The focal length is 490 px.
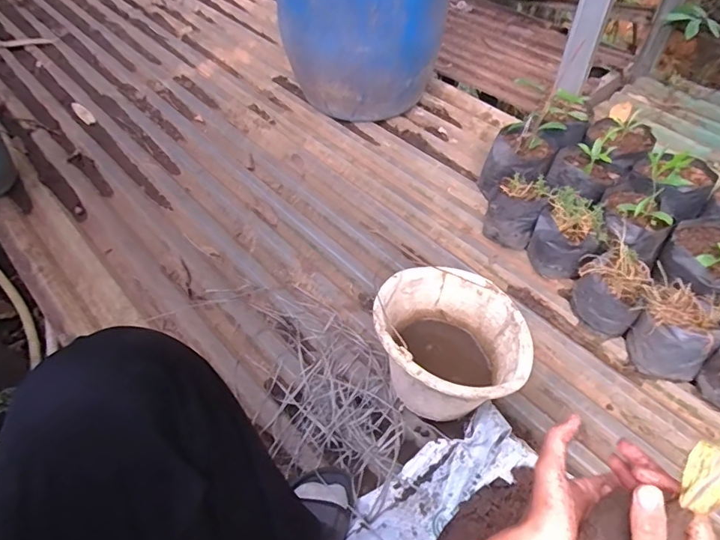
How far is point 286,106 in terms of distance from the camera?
4.744 ft

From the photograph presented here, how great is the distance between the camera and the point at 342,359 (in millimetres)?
881

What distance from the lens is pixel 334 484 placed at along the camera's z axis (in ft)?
2.368

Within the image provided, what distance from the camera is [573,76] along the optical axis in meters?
1.186

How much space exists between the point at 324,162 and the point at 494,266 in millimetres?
532

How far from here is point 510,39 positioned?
1748 millimetres

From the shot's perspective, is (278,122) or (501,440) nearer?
(501,440)

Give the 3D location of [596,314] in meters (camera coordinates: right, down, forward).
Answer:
(0.432, 0.081, 0.873)

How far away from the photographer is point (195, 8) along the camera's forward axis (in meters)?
1.887

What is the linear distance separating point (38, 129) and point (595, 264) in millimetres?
1370

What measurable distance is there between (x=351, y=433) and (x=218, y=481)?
0.443 metres

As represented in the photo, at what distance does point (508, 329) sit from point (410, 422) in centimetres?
21.9

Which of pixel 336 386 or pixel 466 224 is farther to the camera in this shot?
pixel 466 224

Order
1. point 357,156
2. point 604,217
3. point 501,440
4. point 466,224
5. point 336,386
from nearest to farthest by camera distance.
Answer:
1. point 501,440
2. point 336,386
3. point 604,217
4. point 466,224
5. point 357,156

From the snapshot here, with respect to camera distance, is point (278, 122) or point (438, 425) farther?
point (278, 122)

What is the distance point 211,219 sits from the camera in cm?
115.2

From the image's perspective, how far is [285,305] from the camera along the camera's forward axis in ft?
3.144

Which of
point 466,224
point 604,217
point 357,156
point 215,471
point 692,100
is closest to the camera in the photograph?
point 215,471

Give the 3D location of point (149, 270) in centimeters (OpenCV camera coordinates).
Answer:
(-43.5, 0.2, 102.7)

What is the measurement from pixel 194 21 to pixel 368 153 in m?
1.005

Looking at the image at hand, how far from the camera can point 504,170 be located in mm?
1085

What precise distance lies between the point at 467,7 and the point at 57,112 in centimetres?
147.9

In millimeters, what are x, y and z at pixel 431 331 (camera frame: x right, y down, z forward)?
(147, 127, 996)
